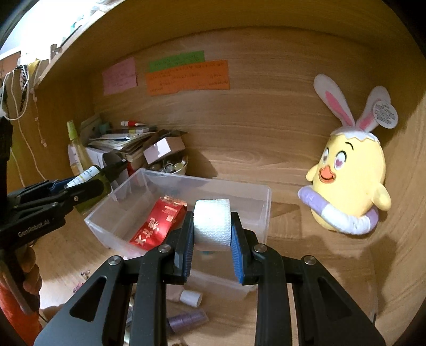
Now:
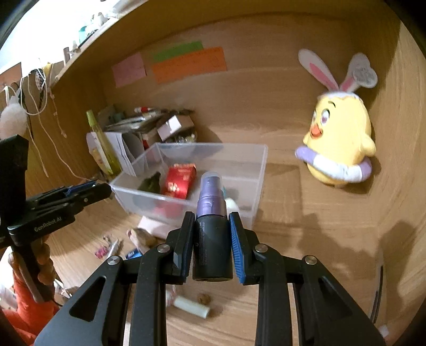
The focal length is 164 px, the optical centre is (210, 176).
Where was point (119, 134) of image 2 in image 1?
[100, 153]
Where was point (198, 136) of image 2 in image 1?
[189, 162]
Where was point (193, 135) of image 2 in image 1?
[183, 161]
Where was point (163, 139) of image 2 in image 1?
[149, 162]
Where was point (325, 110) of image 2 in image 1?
[341, 153]
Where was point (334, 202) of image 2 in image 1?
[335, 250]
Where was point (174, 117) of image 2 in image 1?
[164, 139]
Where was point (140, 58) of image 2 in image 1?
[133, 64]
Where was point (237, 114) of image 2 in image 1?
[236, 141]
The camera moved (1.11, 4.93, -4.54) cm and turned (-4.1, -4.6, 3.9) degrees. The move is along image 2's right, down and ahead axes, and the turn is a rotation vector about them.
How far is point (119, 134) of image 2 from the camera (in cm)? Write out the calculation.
Match in image 1: (100, 153)
Lens distortion: too large to triangulate
Estimated depth ≈ 34.4 cm
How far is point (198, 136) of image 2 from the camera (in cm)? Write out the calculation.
Match in image 1: (189, 162)
Lens distortion: small
Corrected for the turn = (189, 162) rotated by (4.1, 4.6, -3.9) degrees = (201, 151)
Shift in y = 151 − 136 = 15 px
Pixels from centre = 151 − 176 = -25 px
Depth = (focal length × move down − pixels from centre × move ahead) ÷ shift = (164 × 4.93 − (-25) × (-4.54)) ÷ 15 = (808.52 − 113.5) ÷ 15 = 695.02 ÷ 15 = 46.3 cm
